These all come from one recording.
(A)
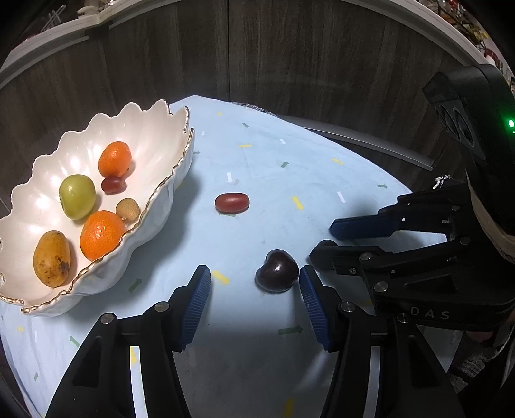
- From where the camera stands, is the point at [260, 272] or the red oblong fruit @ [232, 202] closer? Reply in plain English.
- That's the point at [260, 272].
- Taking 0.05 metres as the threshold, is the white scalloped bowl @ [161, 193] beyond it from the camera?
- yes
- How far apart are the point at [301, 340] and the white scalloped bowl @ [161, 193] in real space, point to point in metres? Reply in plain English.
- 0.127 metres
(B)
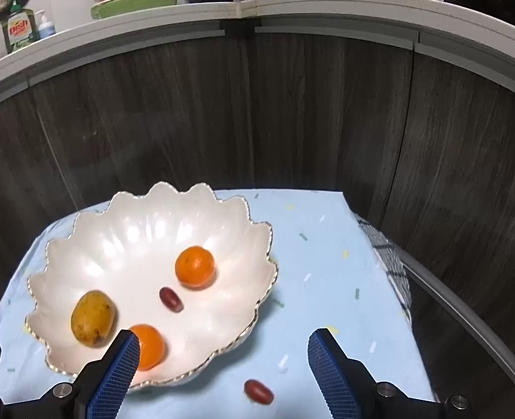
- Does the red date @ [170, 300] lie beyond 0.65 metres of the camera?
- no
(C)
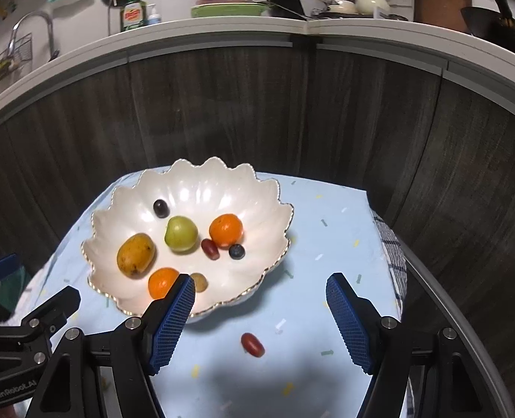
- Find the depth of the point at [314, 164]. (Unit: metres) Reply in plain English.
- It's roughly 0.624 metres from the lens.
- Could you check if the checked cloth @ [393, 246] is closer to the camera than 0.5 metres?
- yes
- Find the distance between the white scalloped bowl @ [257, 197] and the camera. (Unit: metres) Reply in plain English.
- About 0.343 metres.
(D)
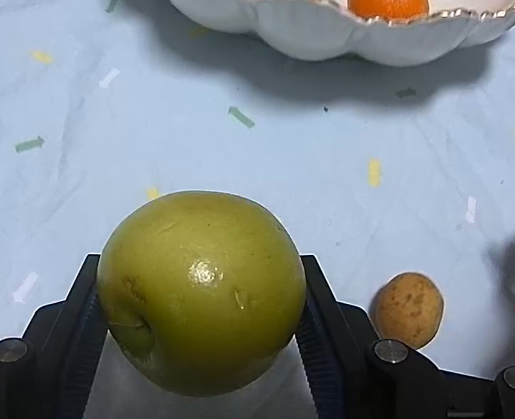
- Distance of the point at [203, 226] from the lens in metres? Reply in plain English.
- I'd estimate 0.088 metres.
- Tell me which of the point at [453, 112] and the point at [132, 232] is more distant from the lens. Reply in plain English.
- Looks like the point at [453, 112].
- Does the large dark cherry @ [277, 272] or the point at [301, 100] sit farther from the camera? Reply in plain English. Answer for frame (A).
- The point at [301, 100] lies farther out.
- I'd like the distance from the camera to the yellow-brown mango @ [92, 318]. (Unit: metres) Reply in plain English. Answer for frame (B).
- 0.232 metres from the camera.
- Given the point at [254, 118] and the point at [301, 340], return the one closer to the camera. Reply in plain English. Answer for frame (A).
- The nearer one is the point at [301, 340].
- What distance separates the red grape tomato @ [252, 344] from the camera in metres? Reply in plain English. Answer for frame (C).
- Roughly 0.204 metres.
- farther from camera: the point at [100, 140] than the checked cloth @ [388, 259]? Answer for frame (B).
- yes
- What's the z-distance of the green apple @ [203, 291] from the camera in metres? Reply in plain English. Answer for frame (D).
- 0.083 metres from the camera.
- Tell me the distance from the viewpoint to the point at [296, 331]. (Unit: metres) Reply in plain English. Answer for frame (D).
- Roughly 0.100 metres from the viewpoint.
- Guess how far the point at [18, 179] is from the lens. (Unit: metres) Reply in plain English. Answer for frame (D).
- About 0.180 metres.
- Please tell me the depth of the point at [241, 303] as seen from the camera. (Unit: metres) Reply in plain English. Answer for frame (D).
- Maybe 0.084 metres.
